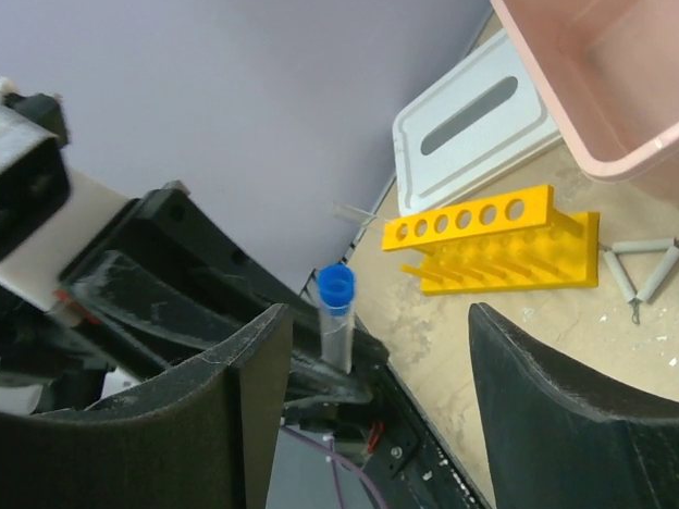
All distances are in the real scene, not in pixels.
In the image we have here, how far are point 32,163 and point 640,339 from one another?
17.66 inches

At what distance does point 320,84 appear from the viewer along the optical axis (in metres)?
0.71

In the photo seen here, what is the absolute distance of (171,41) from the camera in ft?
2.01

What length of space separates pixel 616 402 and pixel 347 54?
27.92 inches

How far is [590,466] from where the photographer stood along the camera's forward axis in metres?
0.06

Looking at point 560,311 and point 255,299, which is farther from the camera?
point 560,311

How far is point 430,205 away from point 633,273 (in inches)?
11.44

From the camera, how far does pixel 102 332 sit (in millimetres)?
209

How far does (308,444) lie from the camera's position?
2.284 feet

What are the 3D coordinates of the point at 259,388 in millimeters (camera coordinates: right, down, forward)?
(-18, 31, 110)

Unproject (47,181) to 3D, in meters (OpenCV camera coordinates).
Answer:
(-0.104, -0.026, 0.179)

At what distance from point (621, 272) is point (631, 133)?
0.15m

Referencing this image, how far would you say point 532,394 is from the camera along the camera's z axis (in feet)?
0.27

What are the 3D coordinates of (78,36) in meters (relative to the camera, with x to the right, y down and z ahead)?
(-0.301, -0.253, 0.579)

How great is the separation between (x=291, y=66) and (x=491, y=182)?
0.33 m

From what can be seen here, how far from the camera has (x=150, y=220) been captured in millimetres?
201

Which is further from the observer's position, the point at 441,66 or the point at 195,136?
the point at 441,66

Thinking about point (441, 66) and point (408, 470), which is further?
point (441, 66)

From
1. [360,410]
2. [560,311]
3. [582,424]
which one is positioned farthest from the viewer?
[360,410]

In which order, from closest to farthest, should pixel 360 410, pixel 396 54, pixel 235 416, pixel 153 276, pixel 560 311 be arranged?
1. pixel 235 416
2. pixel 153 276
3. pixel 560 311
4. pixel 360 410
5. pixel 396 54

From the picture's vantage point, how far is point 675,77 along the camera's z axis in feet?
1.41

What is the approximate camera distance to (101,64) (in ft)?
1.97

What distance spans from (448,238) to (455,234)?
0.01 meters
